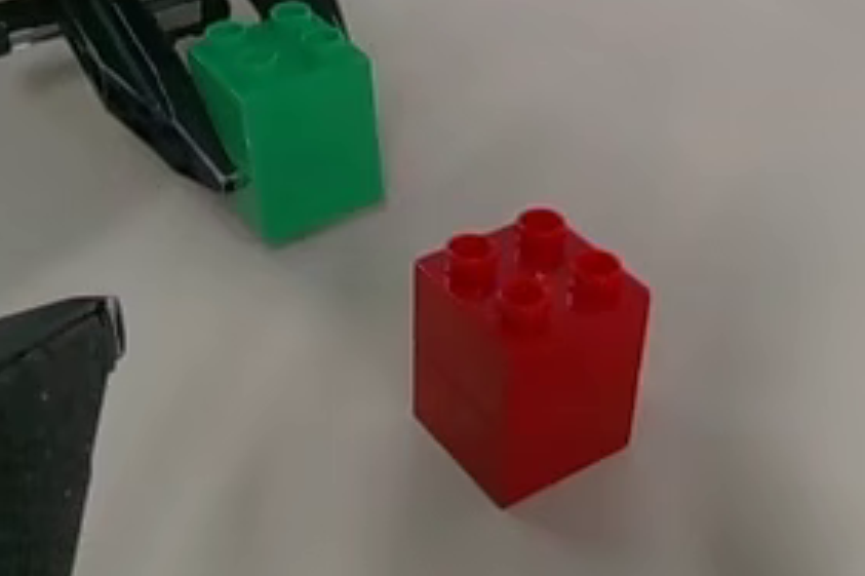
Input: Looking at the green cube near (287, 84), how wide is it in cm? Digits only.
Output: 3.5
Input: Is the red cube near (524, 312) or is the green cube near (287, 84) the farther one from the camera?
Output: green cube
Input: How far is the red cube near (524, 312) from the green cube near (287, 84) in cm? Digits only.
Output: 9.0
